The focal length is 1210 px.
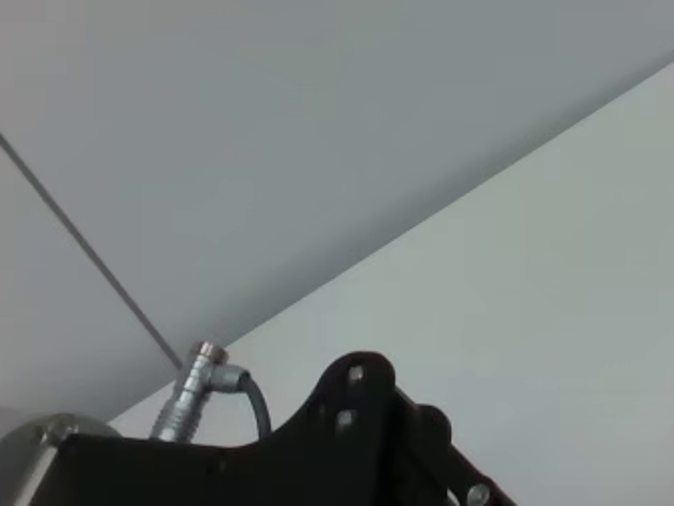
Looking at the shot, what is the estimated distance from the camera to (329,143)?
0.687 m

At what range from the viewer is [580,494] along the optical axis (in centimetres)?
49.8

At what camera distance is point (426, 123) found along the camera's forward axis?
2.295ft

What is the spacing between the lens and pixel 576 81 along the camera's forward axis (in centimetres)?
71.5

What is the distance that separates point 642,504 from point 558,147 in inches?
10.48

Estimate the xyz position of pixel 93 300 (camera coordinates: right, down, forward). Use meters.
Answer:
(-0.134, 0.026, 0.692)

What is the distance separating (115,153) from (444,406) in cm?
22.3

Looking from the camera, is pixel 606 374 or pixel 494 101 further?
pixel 494 101

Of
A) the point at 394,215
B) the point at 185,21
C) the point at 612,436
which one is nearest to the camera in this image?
the point at 612,436

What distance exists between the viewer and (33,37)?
2.006 ft

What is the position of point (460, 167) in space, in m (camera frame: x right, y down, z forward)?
(0.073, -0.051, 0.720)

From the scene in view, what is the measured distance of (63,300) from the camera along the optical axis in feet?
2.254

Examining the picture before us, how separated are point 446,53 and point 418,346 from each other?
0.175 meters

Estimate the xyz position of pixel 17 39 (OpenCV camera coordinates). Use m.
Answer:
(-0.155, -0.105, 0.610)

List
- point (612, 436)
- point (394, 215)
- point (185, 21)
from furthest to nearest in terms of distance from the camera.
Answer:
1. point (394, 215)
2. point (185, 21)
3. point (612, 436)

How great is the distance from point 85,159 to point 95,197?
23mm

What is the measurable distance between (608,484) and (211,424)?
0.768ft

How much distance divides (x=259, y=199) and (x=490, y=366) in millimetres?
182

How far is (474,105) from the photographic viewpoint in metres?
0.703

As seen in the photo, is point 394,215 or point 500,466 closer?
point 500,466

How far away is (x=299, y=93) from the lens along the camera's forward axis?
0.668 metres

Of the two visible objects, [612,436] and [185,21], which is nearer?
[612,436]

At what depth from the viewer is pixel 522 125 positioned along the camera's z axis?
71.9 cm
